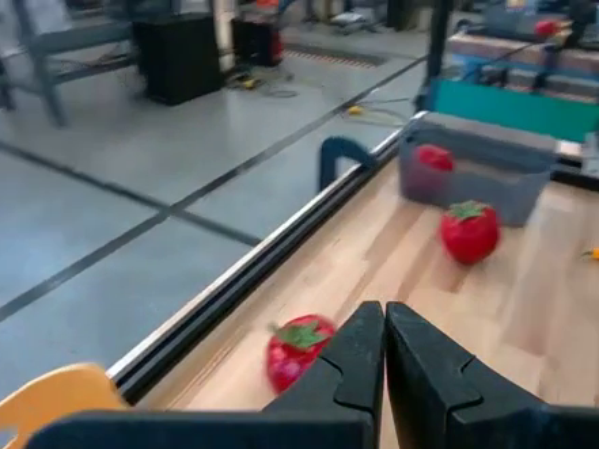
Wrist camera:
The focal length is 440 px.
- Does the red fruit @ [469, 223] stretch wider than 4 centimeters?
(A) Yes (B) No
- (A) Yes
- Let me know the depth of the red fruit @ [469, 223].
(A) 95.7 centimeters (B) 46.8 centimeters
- (B) 46.8 centimeters
